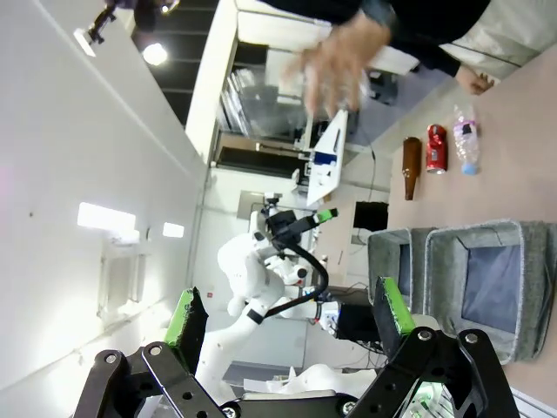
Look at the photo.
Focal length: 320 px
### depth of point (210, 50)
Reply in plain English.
Roughly 502 cm.

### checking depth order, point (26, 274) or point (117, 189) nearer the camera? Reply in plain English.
Point (26, 274), by the look of it.

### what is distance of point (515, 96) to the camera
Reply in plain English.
Roughly 48 cm from the viewpoint.

